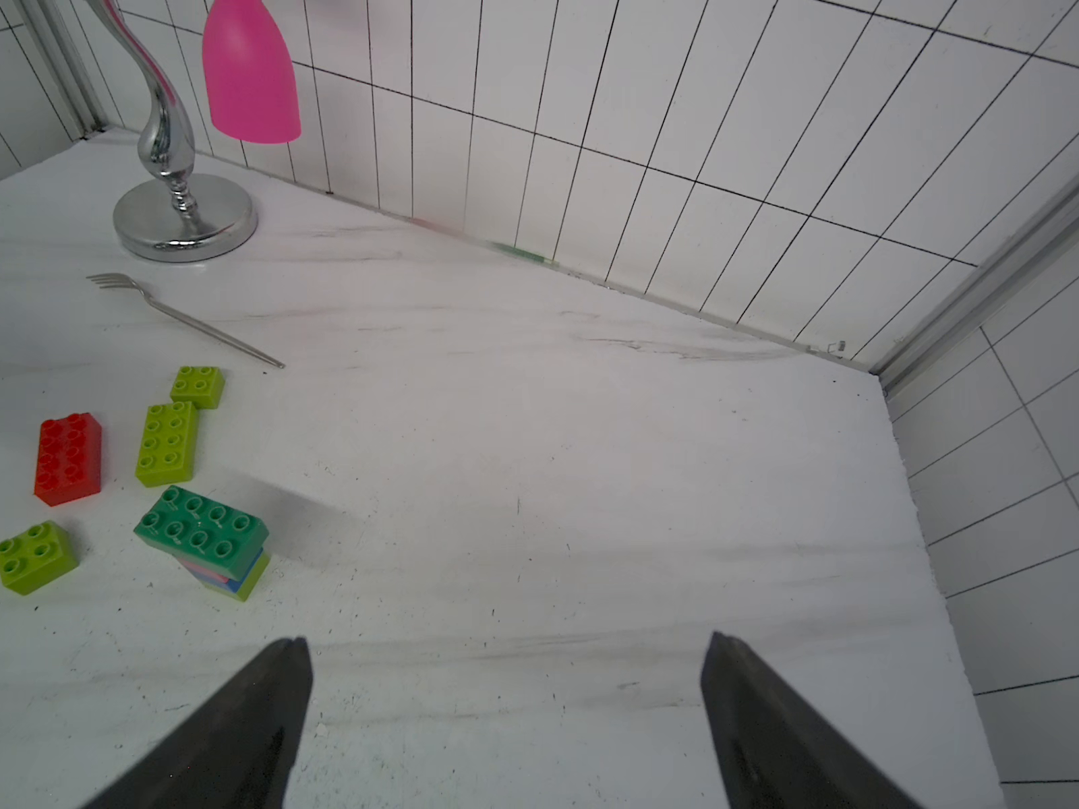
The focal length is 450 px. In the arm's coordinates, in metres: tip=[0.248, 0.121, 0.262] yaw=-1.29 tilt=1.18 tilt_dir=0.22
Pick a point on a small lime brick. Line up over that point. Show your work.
Small lime brick: at (34, 557)
Spot straight below the gripper: (452, 770)
Gap right in the image ~ -0.287 m
Gap up in the image ~ 0.098 m
Image right, in the arm's axes = (cos(yaw), sin(yaw)) = (cos(-1.29), sin(-1.29)) = (0.277, -0.961)
Image up, in the arm's axes = (-sin(yaw), cos(yaw)) = (0.961, 0.277)
Move = gap right * image right + gap up * image up = -0.287 * (0.277, -0.961) + 0.098 * (0.961, 0.277) = (0.015, 0.303) m
Target = tip + move = (0.248, 0.121) + (0.015, 0.303) = (0.263, 0.424) m
Length of the move = sqrt(0.015**2 + 0.303**2) = 0.303 m
Lined up to begin with (within 0.02 m)? 0.303 >= 0.02, so no
